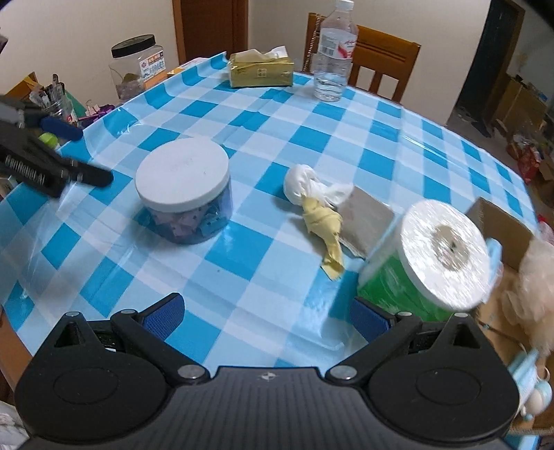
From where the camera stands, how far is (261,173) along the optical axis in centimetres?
33.5

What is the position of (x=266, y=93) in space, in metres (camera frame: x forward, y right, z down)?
(0.469, -0.006, -0.296)

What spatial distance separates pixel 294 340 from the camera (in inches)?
8.76

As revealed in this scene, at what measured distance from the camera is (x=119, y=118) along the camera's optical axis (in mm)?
378

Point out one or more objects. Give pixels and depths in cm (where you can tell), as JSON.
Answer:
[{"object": "lidded jar", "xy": [184, 190], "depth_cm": 22.2}, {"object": "fluffy toy", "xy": [535, 273]}, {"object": "cardboard box", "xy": [502, 222]}, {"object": "checked blue worktop", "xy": [263, 114], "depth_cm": 41.8}]

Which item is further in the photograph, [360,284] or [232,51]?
[232,51]

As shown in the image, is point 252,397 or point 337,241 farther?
point 337,241

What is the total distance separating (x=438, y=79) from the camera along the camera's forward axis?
1.34 m

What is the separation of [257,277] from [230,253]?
0.129ft

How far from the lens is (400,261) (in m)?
0.17

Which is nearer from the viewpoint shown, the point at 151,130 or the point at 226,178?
the point at 226,178

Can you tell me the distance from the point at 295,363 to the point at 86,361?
193mm

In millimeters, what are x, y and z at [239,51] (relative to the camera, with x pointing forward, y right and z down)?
(1782, -251, -1605)

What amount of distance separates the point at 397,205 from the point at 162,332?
32.1cm

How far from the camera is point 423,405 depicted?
0.04 metres

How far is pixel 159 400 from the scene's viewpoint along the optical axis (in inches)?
1.71

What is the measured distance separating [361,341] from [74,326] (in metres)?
0.23

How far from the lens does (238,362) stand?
210 mm
